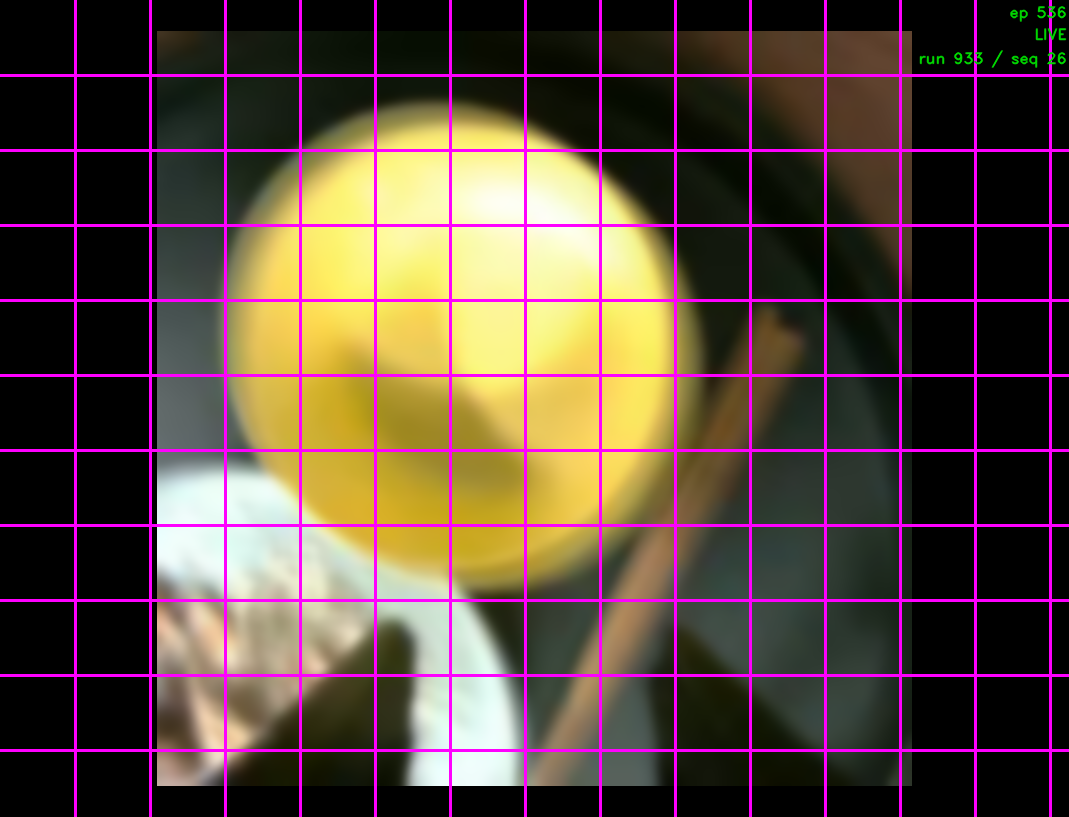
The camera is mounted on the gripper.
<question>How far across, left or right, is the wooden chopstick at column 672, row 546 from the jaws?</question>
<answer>right by 4.6 cm</answer>
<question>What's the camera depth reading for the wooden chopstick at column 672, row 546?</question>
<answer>approximately 22.2 cm</answer>
